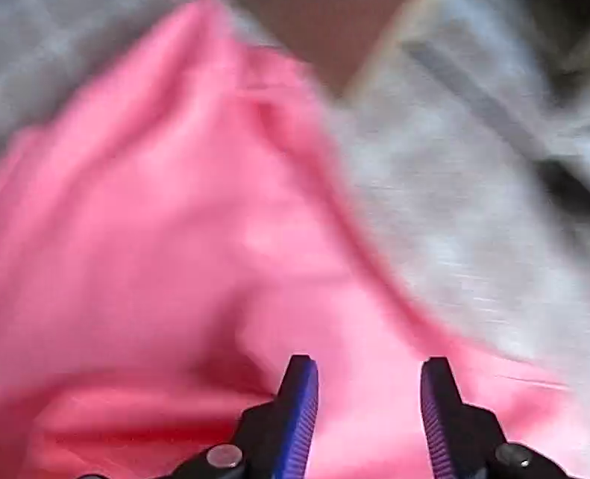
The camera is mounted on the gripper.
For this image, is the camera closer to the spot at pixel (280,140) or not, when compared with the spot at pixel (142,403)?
no
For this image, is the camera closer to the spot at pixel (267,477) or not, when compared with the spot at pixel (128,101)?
yes
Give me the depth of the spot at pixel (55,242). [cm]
about 16.7 centimeters
